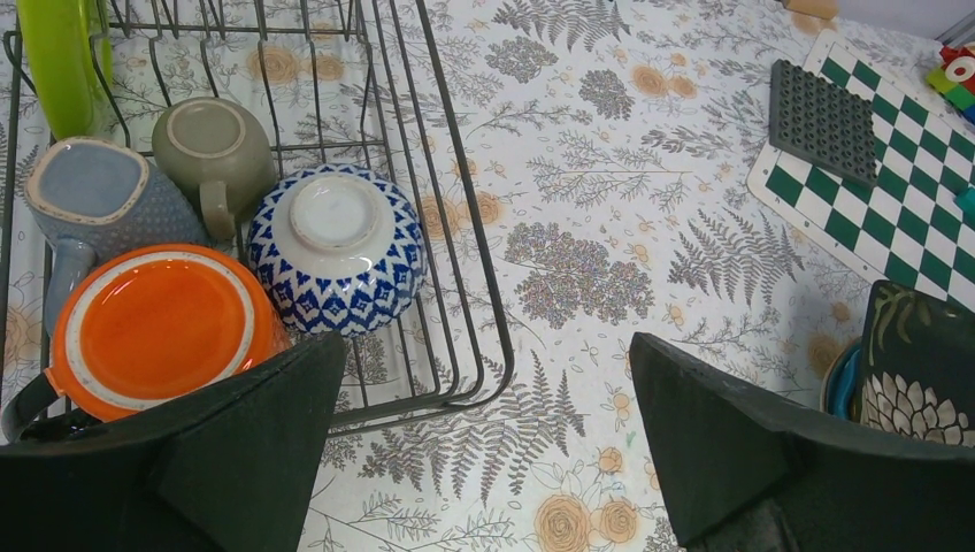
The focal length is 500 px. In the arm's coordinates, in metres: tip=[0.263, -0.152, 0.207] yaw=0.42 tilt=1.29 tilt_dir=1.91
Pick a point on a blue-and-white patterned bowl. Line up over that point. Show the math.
Blue-and-white patterned bowl: pixel (336, 240)
Spot straight below the gripper: (404, 423)
Offset right in the picture ~ -0.053 m
Offset up in the picture ~ 0.087 m
Picture right, in the arm's axes = (cos(yaw), sin(yaw)) = (cos(0.42), sin(0.42)) = (0.913, 0.408)
Picture up, in the arm's axes = (-sin(yaw), cos(yaw)) = (-0.408, 0.913)
Move = offset right * picture right + offset up * picture up = -0.053 * (0.913, 0.408) + 0.087 * (-0.408, 0.913) = (-0.084, 0.058) m
Goal = tip + move = (0.263, -0.152) + (-0.084, 0.058) = (0.179, -0.094) m
Distance to move = sqrt((-0.084)**2 + 0.058**2) = 0.102 m
Lined up to begin with (within 0.02 m)? 0.102 >= 0.02, so no
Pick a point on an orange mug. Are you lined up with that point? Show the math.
Orange mug: pixel (167, 322)
Spot straight below the gripper: (404, 423)
Offset right in the picture ~ -0.116 m
Offset up in the picture ~ 0.024 m
Picture right, in the arm's axes = (cos(yaw), sin(yaw)) = (cos(0.42), sin(0.42)) = (0.913, 0.408)
Picture up, in the arm's axes = (-sin(yaw), cos(yaw)) = (-0.408, 0.913)
Move = offset right * picture right + offset up * picture up = -0.116 * (0.913, 0.408) + 0.024 * (-0.408, 0.913) = (-0.116, -0.025) m
Goal = tip + move = (0.263, -0.152) + (-0.116, -0.025) = (0.147, -0.177) m
Distance to move = sqrt((-0.116)**2 + (-0.025)**2) = 0.119 m
Lined up (within 0.02 m)? 0.119 >= 0.02, so no
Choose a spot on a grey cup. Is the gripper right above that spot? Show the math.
Grey cup: pixel (212, 146)
Spot straight below the gripper: (404, 423)
Offset right in the picture ~ -0.127 m
Offset up in the picture ~ 0.137 m
Picture right, in the arm's axes = (cos(yaw), sin(yaw)) = (cos(0.42), sin(0.42)) = (0.913, 0.408)
Picture up, in the arm's axes = (-sin(yaw), cos(yaw)) = (-0.408, 0.913)
Move = offset right * picture right + offset up * picture up = -0.127 * (0.913, 0.408) + 0.137 * (-0.408, 0.913) = (-0.172, 0.073) m
Goal = tip + move = (0.263, -0.152) + (-0.172, 0.073) = (0.091, -0.079) m
Distance to move = sqrt((-0.172)**2 + 0.073**2) = 0.187 m
Lined up (within 0.02 m)? 0.187 >= 0.02, so no
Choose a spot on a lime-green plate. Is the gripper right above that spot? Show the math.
Lime-green plate: pixel (62, 48)
Spot straight below the gripper: (404, 423)
Offset right in the picture ~ -0.193 m
Offset up in the picture ~ 0.159 m
Picture right, in the arm's axes = (cos(yaw), sin(yaw)) = (cos(0.42), sin(0.42)) = (0.913, 0.408)
Picture up, in the arm's axes = (-sin(yaw), cos(yaw)) = (-0.408, 0.913)
Move = offset right * picture right + offset up * picture up = -0.193 * (0.913, 0.408) + 0.159 * (-0.408, 0.913) = (-0.241, 0.066) m
Goal = tip + move = (0.263, -0.152) + (-0.241, 0.066) = (0.022, -0.086) m
Distance to move = sqrt((-0.241)**2 + 0.066**2) = 0.250 m
Lined up (within 0.02 m)? 0.250 >= 0.02, so no
